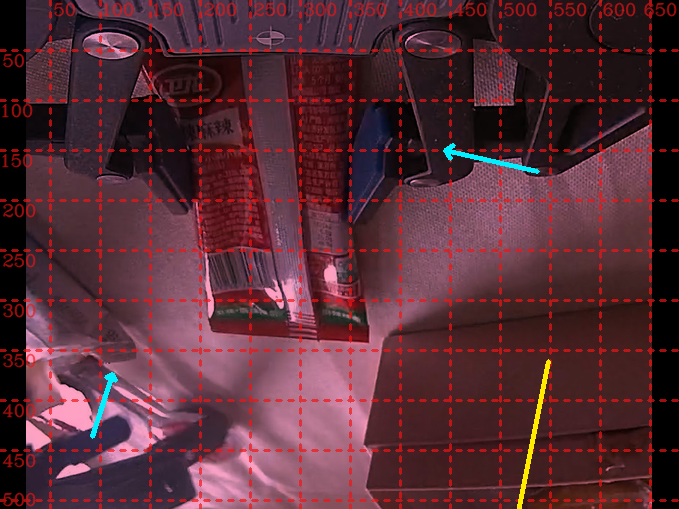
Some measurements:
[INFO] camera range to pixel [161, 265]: 210 millimetres
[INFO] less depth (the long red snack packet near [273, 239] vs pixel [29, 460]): The long red snack packet near [273, 239]
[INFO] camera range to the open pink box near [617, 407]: 156 millimetres
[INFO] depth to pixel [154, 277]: 216 millimetres
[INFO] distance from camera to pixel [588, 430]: 154 millimetres
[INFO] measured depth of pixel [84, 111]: 76 millimetres
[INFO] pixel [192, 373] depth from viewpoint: 268 millimetres
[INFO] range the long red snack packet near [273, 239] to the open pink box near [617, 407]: 120 millimetres
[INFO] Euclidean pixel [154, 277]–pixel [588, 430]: 173 millimetres
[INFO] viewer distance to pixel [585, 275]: 176 millimetres
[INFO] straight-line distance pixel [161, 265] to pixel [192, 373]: 81 millimetres
